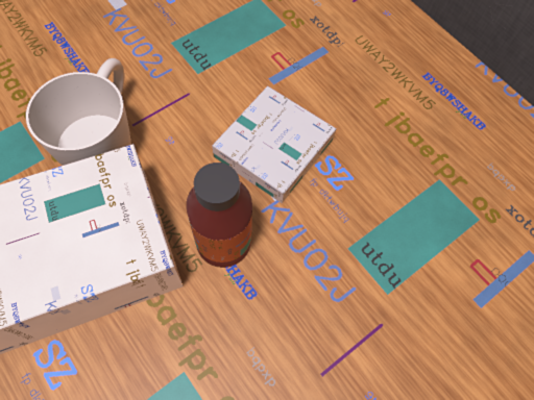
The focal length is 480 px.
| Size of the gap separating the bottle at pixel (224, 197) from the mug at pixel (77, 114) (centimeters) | 8.9 centimeters |
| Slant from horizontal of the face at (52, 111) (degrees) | 84 deg |
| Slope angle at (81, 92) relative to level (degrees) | 85 deg |
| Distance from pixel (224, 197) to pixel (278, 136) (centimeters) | 14.4 centimeters |
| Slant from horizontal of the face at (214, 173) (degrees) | 0 deg |
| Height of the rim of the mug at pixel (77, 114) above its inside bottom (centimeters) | 5.4 centimeters |
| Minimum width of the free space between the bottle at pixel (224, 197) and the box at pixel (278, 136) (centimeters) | 3.5 centimeters |
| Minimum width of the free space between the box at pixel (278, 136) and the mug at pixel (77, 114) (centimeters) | 7.4 centimeters |
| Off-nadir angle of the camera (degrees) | 25 deg |
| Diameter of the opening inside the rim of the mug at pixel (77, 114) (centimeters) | 7.3 centimeters |
